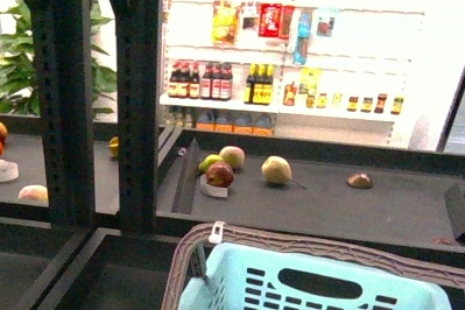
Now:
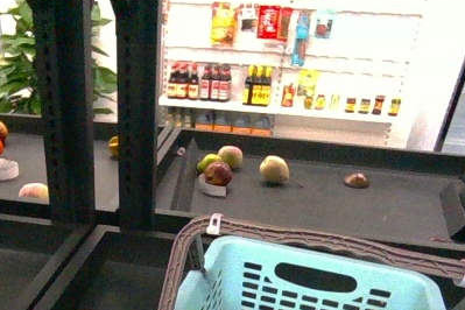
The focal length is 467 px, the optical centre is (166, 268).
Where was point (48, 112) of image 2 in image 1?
[47, 113]
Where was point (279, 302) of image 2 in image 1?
[282, 308]
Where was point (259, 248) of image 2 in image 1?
[262, 254]
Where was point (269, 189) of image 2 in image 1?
[272, 190]
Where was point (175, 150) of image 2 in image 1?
[176, 151]
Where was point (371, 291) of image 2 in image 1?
[377, 298]
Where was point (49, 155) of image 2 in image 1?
[48, 157]
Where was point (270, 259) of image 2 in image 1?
[274, 265]
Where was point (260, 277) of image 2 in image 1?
[263, 283]
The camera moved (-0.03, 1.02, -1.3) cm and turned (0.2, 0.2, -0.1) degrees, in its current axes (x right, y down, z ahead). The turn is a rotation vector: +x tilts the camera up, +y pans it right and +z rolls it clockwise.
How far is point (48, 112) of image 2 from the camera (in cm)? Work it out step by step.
Match in image 1: (47, 113)
Lens distortion: small
With the camera's turn undone = (47, 113) rotated by (-0.2, -0.2, 0.1) degrees = (46, 114)
Shift in x = 46 - 48 = -2 px, too small to triangulate
Estimated depth: about 86.5 cm
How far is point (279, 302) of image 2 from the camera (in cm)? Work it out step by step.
Match in image 1: (282, 308)
Lens distortion: small
With the camera's turn undone = (282, 308) rotated by (-0.2, -0.2, 0.1) degrees = (280, 310)
Shift in y = 310 - 302 = 8 px, too small to triangulate
Estimated depth: about 65.5 cm
